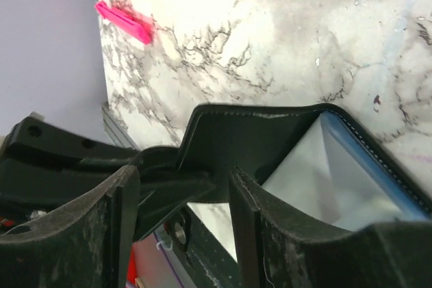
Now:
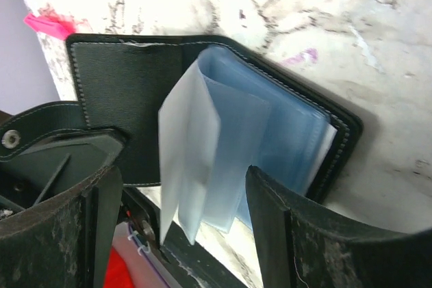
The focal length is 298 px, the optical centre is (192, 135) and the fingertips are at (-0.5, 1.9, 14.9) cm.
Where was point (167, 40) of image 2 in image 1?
[291, 109]
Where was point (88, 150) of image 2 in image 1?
[176, 190]
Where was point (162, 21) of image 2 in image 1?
[273, 68]
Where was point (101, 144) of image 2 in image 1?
[192, 186]
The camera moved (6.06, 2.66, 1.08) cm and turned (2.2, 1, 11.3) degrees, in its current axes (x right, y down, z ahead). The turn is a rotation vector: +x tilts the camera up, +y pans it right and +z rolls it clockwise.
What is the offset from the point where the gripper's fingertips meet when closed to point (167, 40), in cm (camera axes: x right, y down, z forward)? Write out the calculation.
Match in image 1: (291, 109)
Lens distortion: small
Corrected for the turn = (291, 109) rotated by (-2.2, -1, -11.3) degrees = (279, 102)
Disparity in x = 279 - 167 = 112 px
Pixels from centre = 279 - 192 = 87 px
Depth = (focal length · move right - pixels from centre · move ahead) / disparity = (298 · 6.06 - 87 · 1.08) / 112 = (1805.88 - 93.96) / 112 = 1711.92 / 112 = 15.3 cm
Right of the camera = (x - centre x) · depth / focal length = (167 - 192) · 15.3 / 298 = -1.3 cm
Down from the camera = (y - centre y) · depth / focal length = (40 - 135) · 15.3 / 298 = -4.9 cm
Offset = (right, down, depth) - fingertips = (-1.3, -4.9, 15.3) - (-0.5, 1.9, 14.9) = (-0.8, -6.8, 0.4) cm
Between the fingers? no
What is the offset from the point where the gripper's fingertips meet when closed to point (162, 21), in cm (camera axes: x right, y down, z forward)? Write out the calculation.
Match in image 1: (273, 68)
Lens distortion: small
Corrected for the turn = (273, 68) rotated by (-2.2, -1, -11.3) degrees = (253, 66)
Disparity in x = 253 - 162 = 91 px
Pixels from centre = 253 - 192 = 61 px
Depth = (focal length · move right - pixels from centre · move ahead) / disparity = (298 · 6.06 - 61 · 1.08) / 91 = (1805.88 - 65.88) / 91 = 1740 / 91 = 19.1 cm
Right of the camera = (x - centre x) · depth / focal length = (162 - 192) · 19.1 / 298 = -1.9 cm
Down from the camera = (y - centre y) · depth / focal length = (21 - 135) · 19.1 / 298 = -7.3 cm
Offset = (right, down, depth) - fingertips = (-1.9, -7.3, 19.1) - (-0.5, 1.9, 14.9) = (-1.4, -9.2, 4.2) cm
Between the fingers? no
